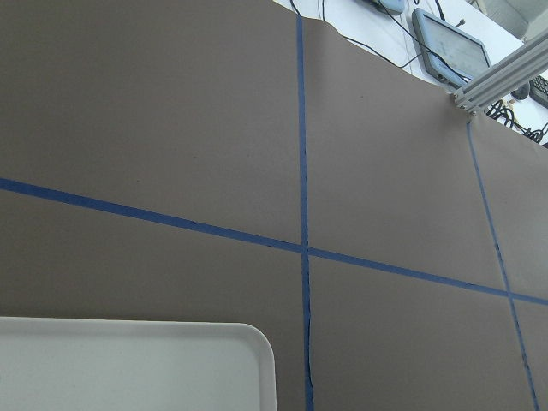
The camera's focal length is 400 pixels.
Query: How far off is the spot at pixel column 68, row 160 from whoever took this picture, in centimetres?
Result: about 36.1 cm
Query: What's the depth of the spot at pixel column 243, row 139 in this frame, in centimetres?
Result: about 47.7 cm
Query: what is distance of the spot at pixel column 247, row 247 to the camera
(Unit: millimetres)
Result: about 423 mm
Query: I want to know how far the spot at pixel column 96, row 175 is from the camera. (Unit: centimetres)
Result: about 36.9 cm
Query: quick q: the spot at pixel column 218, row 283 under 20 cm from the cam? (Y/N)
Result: N
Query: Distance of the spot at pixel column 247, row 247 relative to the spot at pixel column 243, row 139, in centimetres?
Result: about 13.5 cm
